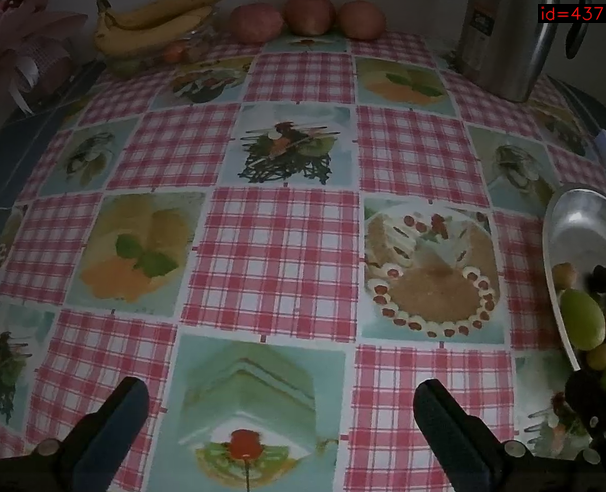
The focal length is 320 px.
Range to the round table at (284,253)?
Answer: Along the camera's viewing axis, the round table at (284,253) is 23.8 cm out.
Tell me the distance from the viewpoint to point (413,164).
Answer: Point (413,164) lies at roughly 28.0 cm from the camera.
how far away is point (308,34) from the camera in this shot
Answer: Point (308,34) has a depth from the camera of 41.8 cm.
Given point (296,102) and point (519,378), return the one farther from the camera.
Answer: Measured from the camera, the farther of point (296,102) and point (519,378) is point (296,102).
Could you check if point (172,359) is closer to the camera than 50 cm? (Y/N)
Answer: Y
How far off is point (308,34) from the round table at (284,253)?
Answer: In the real scene, the round table at (284,253) and point (308,34) are separated by 38.2 cm, point to point.
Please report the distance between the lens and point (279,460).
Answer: From where the picture was taken, point (279,460) is about 16.3 cm away.
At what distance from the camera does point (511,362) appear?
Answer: The range from the camera to point (511,362) is 19.0 cm.
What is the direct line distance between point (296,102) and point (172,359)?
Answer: A string stretched from point (296,102) to point (172,359) would measure 28.3 cm.
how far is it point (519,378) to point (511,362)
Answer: The distance separating point (519,378) and point (511,362) is roughly 1.5 cm.
